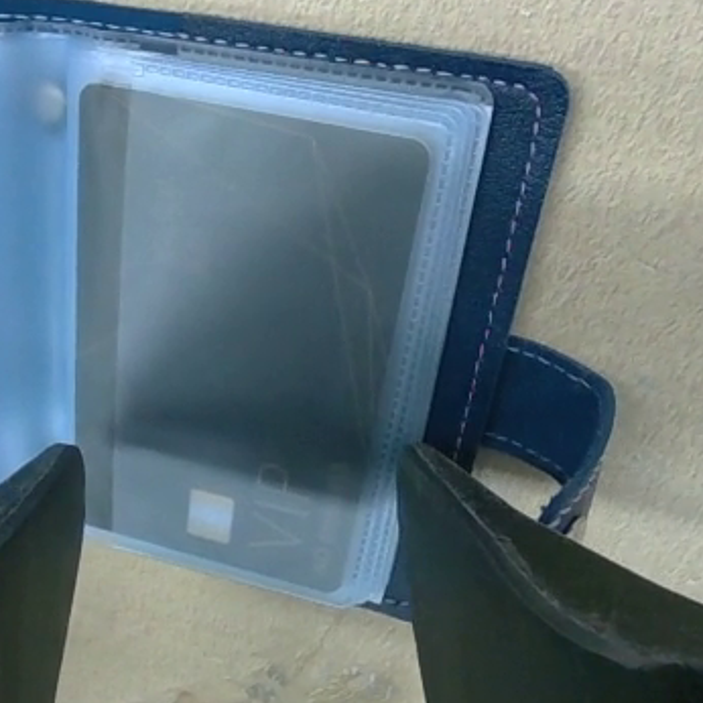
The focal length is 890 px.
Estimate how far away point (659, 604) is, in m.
0.08
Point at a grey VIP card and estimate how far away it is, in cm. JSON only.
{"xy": [252, 210], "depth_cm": 14.0}
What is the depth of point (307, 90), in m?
0.13
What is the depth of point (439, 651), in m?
0.12
